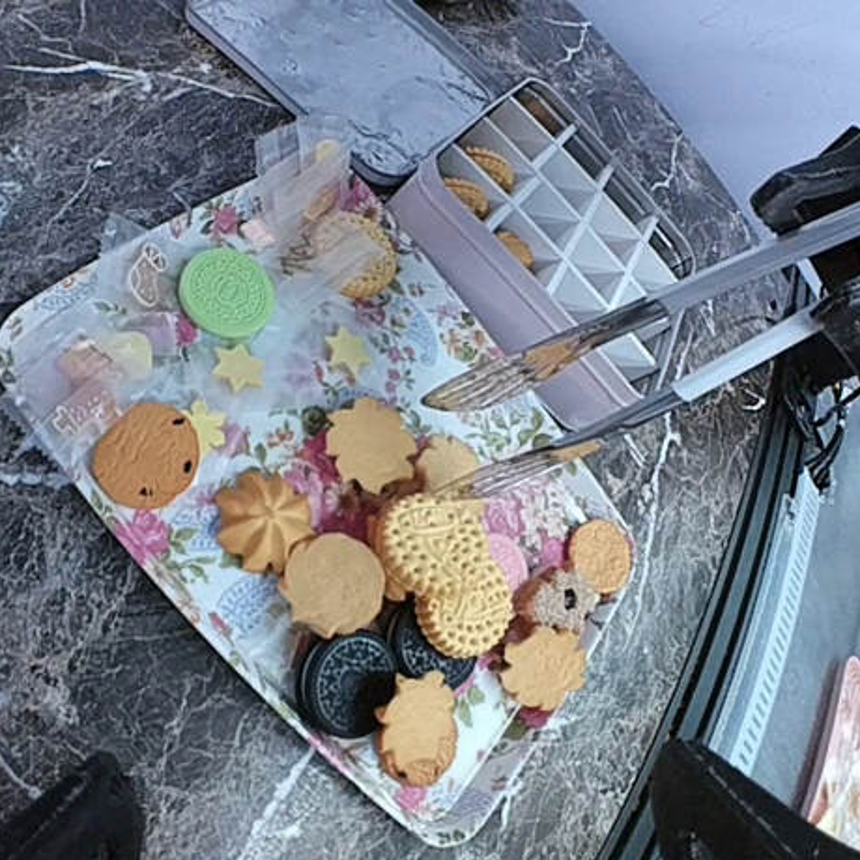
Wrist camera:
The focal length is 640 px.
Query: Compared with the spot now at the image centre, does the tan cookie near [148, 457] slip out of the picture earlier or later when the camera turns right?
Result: earlier
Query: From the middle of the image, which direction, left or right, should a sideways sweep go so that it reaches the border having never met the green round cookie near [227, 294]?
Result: right
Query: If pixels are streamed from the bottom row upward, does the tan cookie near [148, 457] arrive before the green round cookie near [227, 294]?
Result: yes
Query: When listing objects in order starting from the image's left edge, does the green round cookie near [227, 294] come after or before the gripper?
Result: before
